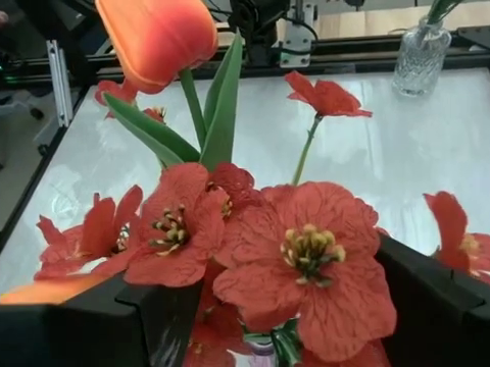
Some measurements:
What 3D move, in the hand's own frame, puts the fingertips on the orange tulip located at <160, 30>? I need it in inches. Move 1.5in left, 2.6in up and 0.7in forward.
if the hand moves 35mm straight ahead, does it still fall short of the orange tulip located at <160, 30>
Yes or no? No
